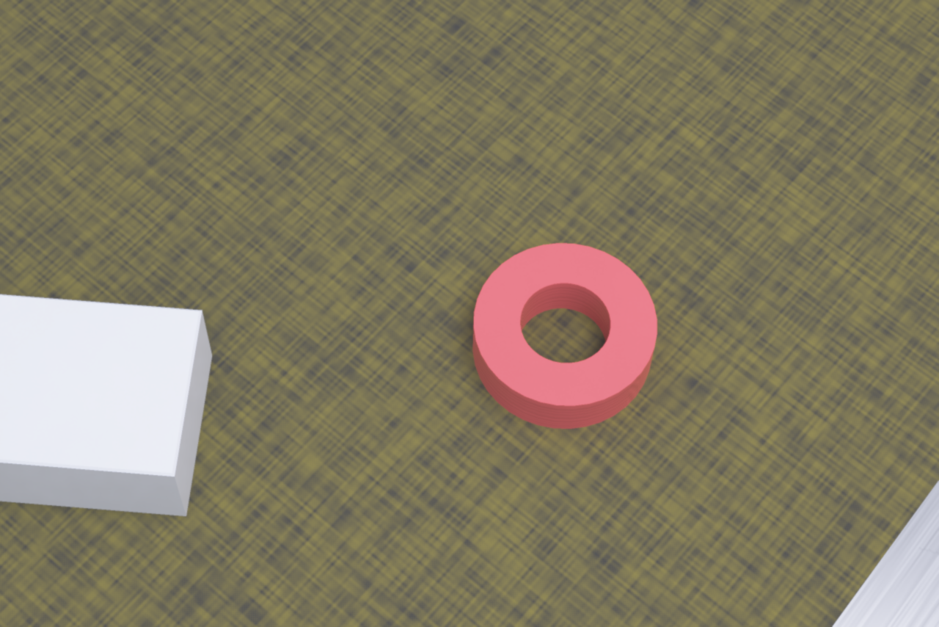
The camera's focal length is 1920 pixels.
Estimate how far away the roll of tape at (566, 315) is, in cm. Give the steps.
Actual size ≈ 6.7 cm
Edge pixels: (544, 426), (581, 245)
Size in the image = sqrt((581 - 544)^2 + (426 - 245)^2) = 185 px
Distance = focal length * actual size / size in the image = 1920 * 6.7 / 185 = 69.5 cm
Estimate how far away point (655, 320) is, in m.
0.676
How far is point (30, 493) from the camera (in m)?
0.651
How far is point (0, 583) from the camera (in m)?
0.646
